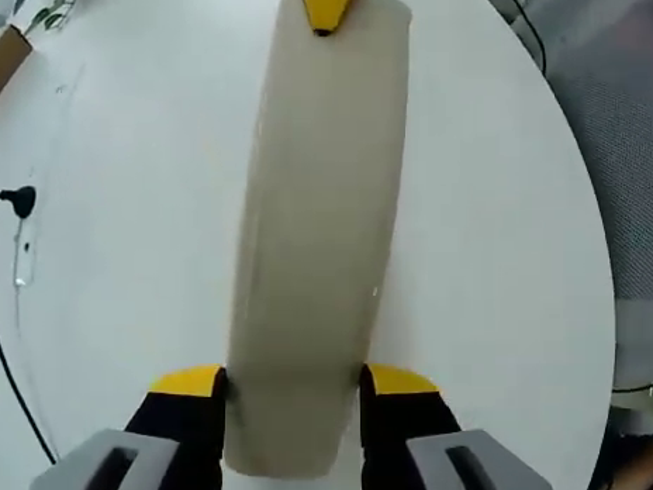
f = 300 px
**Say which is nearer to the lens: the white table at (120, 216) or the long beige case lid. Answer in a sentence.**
That would be the long beige case lid.

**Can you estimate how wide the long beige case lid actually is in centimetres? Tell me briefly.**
About 5.4 centimetres.

